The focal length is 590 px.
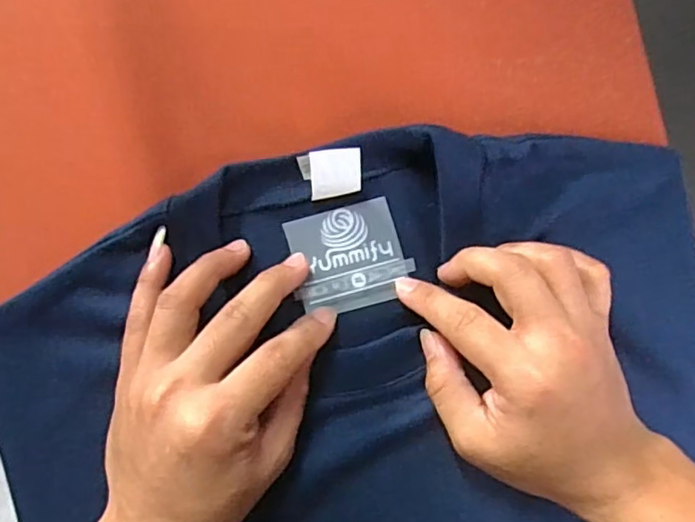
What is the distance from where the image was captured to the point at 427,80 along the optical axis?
0.334 metres

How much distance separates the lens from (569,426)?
10.57 inches

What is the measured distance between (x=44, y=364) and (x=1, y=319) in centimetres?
3.2

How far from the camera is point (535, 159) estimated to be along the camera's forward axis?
1.057 ft

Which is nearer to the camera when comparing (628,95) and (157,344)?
(157,344)

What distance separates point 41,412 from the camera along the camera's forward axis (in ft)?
1.023

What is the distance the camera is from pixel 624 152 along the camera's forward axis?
0.333 m

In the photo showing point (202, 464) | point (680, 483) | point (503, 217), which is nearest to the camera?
point (202, 464)

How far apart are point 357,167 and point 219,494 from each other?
0.165 m

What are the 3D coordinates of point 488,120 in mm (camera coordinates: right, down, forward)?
(80, -79, 334)

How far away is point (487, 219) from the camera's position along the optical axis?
12.92 inches

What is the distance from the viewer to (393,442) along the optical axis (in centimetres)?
31.8

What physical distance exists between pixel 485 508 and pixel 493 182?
0.583ft

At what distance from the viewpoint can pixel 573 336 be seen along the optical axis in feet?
0.900

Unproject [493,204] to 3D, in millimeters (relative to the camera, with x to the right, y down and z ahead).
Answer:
(81, -31, 327)

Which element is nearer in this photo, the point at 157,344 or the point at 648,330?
the point at 157,344

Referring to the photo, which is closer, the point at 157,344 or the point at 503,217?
the point at 157,344

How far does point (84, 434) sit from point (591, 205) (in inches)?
11.92

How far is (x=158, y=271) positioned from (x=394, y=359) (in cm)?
13.1

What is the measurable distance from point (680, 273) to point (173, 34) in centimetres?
31.6

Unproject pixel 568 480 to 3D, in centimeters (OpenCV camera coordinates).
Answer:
(10.4, 10.4, 27.9)

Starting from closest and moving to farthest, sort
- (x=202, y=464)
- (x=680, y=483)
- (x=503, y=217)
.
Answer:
1. (x=202, y=464)
2. (x=680, y=483)
3. (x=503, y=217)

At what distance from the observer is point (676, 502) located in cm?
27.2
